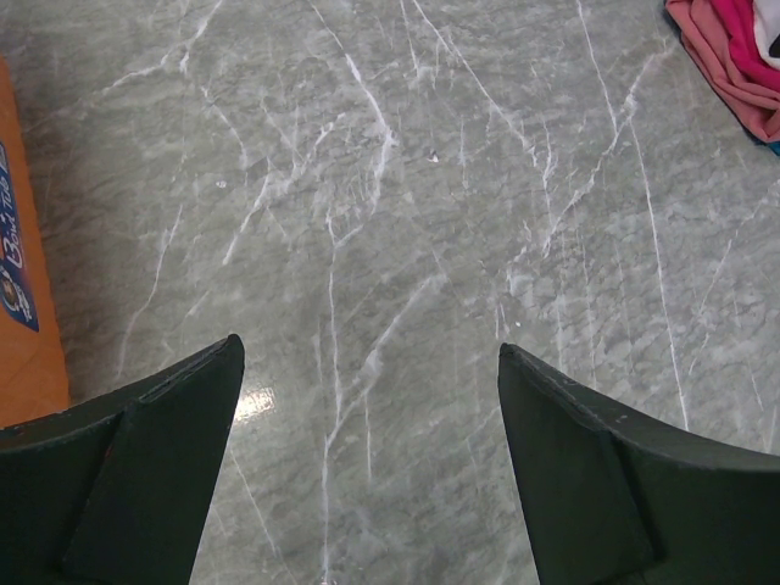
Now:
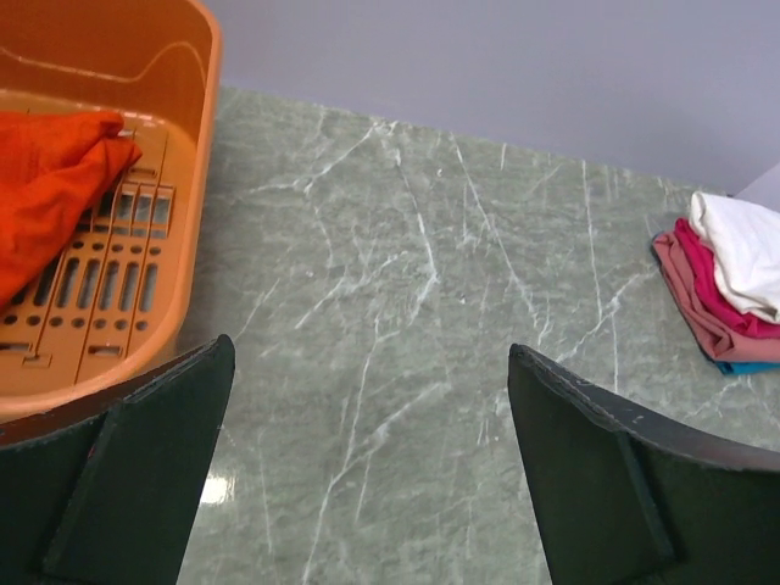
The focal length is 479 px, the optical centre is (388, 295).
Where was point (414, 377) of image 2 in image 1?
[397, 278]
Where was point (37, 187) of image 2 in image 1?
out of view
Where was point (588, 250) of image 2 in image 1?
[582, 40]
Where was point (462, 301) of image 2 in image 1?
[434, 160]
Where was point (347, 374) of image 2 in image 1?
[309, 302]
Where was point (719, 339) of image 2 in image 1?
[772, 113]
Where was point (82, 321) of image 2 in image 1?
out of view
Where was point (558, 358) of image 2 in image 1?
[573, 198]
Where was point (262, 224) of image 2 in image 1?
[135, 135]
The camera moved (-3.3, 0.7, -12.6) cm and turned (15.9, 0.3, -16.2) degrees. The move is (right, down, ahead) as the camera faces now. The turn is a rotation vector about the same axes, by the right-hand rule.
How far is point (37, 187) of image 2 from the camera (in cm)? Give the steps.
Same point in image 1: out of view, so can't triangulate
Depth ≈ 38.6 cm
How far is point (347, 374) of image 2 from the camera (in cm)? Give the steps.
Same point in image 1: (309, 302)
Lens distortion: small
With the camera's turn undone = (309, 302) rotated by (-15.9, -0.3, 16.2) degrees = (285, 413)
Shift in x = 285 - 347 = -62 px
Pixels from centre = 285 - 388 = -103 px
Depth = (focal length · move right - pixels from centre · move ahead) / shift = (479 · (-3.3) - (-103) · (-12.6)) / (-62) = (-1580.7 - 1297.8) / (-62) = -2878.5 / (-62) = 46.4 cm
